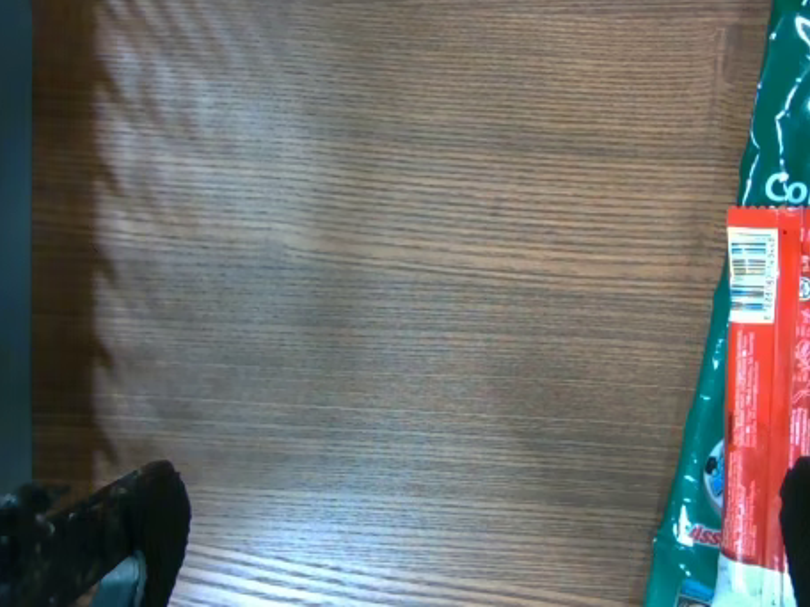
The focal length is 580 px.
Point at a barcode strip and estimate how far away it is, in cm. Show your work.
Pixel: (754, 242)
Endpoints: (753, 229), (753, 322)
Size in pixels = 322 − 229 = 93 px
Actual size ≈ 3.1 cm
Depth = focal length × actual size / size in pixels = 580 × 3.1 / 93 = 19.3 cm
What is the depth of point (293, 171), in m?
0.225
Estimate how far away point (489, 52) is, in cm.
21.6
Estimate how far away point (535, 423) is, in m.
0.222
